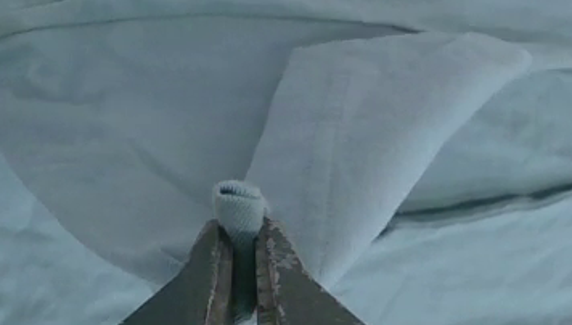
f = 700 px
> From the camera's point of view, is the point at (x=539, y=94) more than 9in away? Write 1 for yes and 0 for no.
1
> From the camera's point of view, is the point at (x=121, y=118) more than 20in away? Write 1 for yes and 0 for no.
0
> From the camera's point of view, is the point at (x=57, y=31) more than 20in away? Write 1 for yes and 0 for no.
0
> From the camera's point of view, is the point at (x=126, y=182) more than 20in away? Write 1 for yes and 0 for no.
0
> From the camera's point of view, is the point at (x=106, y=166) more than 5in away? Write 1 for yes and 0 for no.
1
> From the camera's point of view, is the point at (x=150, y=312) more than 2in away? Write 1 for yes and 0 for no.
1
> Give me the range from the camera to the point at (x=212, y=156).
The point at (x=212, y=156) is at a depth of 12.0in.
